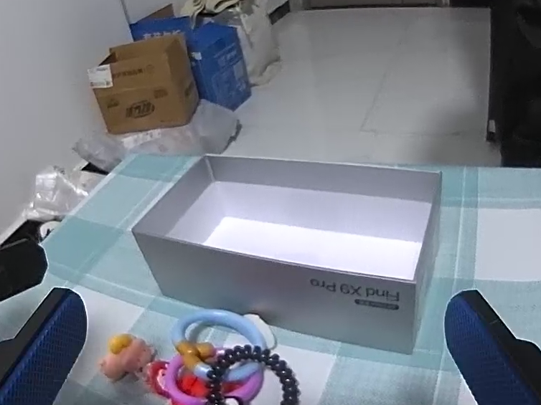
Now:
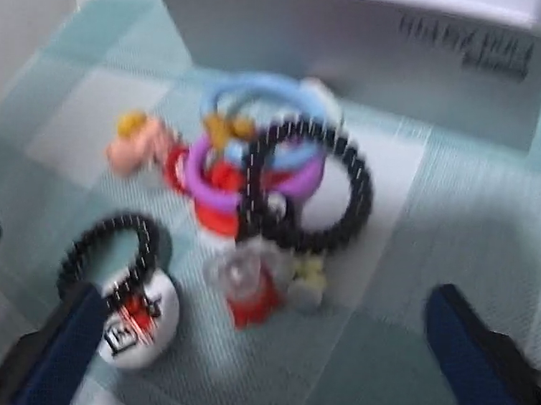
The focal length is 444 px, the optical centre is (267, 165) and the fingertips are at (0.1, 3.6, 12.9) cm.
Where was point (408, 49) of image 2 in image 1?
[317, 294]
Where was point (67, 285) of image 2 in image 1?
out of view
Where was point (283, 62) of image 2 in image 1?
[230, 300]
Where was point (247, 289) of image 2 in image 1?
out of view
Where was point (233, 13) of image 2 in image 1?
[193, 266]
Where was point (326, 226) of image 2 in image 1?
out of view
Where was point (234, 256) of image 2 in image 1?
out of view
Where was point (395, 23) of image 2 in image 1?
[307, 280]
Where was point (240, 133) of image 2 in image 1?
[204, 357]
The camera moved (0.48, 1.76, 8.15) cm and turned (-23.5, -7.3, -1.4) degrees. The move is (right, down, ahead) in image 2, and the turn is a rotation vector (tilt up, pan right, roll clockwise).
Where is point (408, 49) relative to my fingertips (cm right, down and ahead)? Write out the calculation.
Same point in image 1: (317, 294)
Lens distortion: too large to triangulate
Depth by eye ≈ 15.4 cm
Right of the camera ≈ 5.2 cm
Down from the camera ≈ -4.3 cm
From the fingertips = (right, down, depth) − fingertips = (5.2, -4.3, 15.4) − (0.1, 3.6, 12.9) = (5.1, -7.9, 2.5) cm
Would closing now pinch that exact spot? no
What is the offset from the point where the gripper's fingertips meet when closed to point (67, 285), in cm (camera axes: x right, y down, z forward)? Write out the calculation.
Same point in image 1: out of view, so can't triangulate
Depth by eye ≈ 17.3 cm
Right of the camera ≈ -8.7 cm
Down from the camera ≈ 5.2 cm
From the fingertips = (right, down, depth) − fingertips = (-8.7, 5.2, 17.3) − (0.1, 3.6, 12.9) = (-8.8, 1.6, 4.4) cm
Would closing now pinch that exact spot? no
